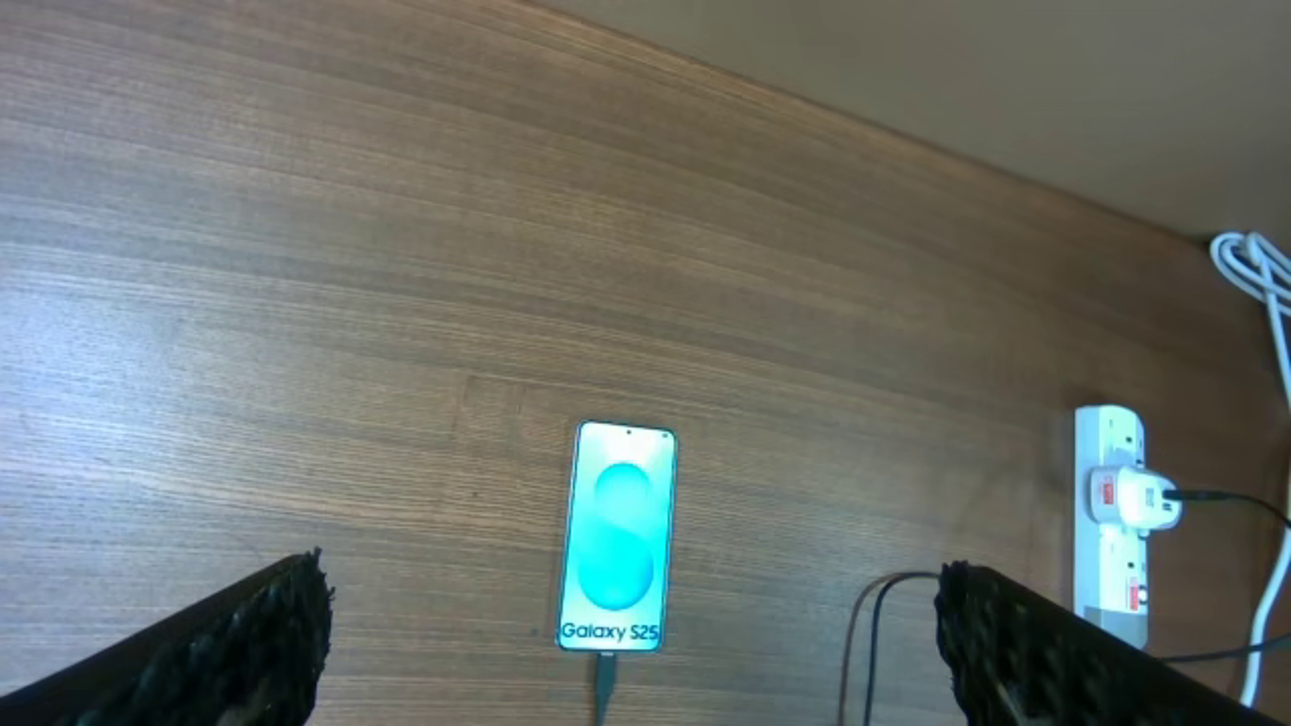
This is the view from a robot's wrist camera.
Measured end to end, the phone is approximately 5.7 inches.
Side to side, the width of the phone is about 2.7 inches.
